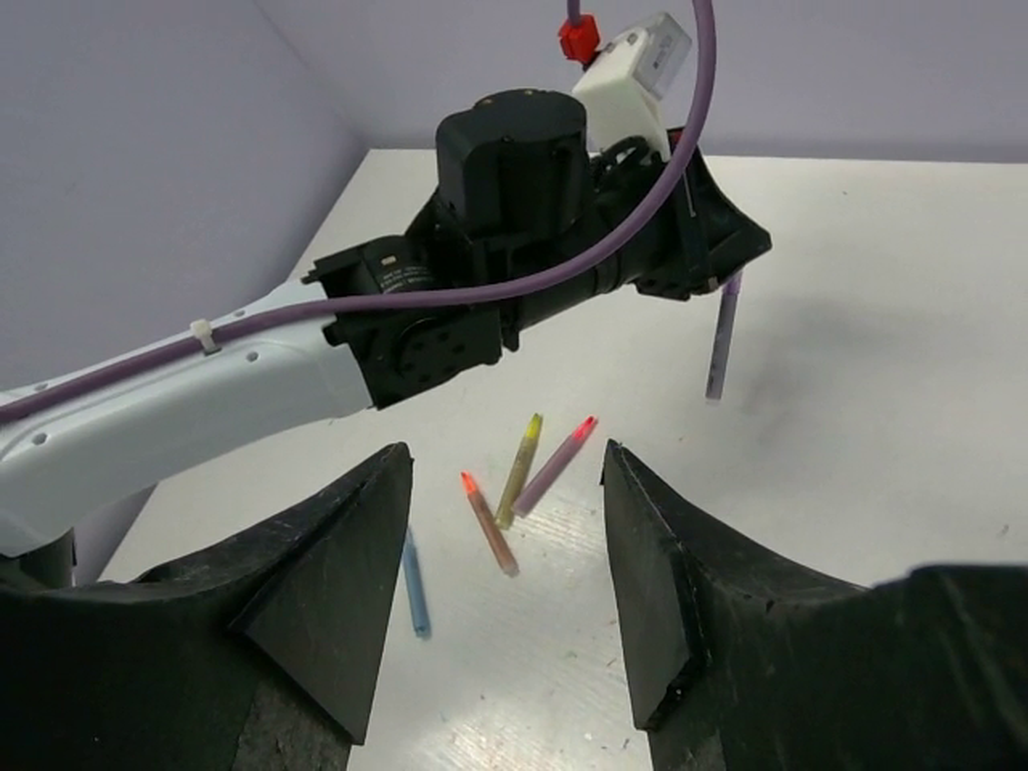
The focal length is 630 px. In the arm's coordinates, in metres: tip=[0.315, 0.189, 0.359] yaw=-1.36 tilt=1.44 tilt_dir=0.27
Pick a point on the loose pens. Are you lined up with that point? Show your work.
Loose pens: pixel (518, 466)
Where the gripper would land if lowered straight down: (749, 659)
Gap right in the image ≈ -0.169 m
Gap up in the image ≈ 0.167 m
Image right, in the arm's axes = (cos(yaw), sin(yaw)) = (cos(-1.36), sin(-1.36)) = (0.209, -0.978)
Image up, in the arm's axes = (-sin(yaw), cos(yaw)) = (0.978, 0.209)
Move = gap right × image right + gap up × image up = -0.169 × (0.209, -0.978) + 0.167 × (0.978, 0.209) = (0.128, 0.200) m
Target = tip + move = (0.315, 0.189) + (0.128, 0.200) = (0.443, 0.389) m
Length of the move = √(0.128² + 0.200²) = 0.237 m
Lined up (within 0.02 m)? 0.237 ≥ 0.02, so no
